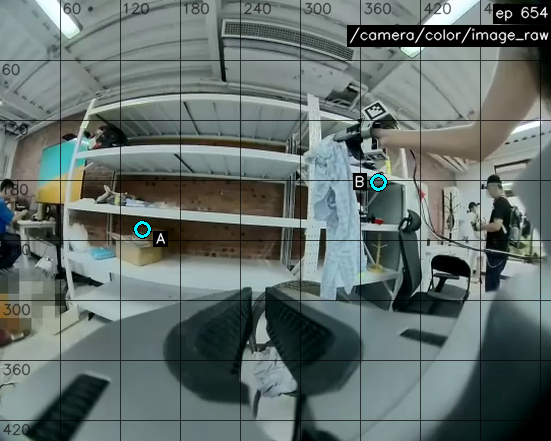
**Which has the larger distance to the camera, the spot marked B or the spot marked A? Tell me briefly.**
The more distant is the spot marked B.

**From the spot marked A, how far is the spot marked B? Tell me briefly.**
Straight line: 2.22 m.

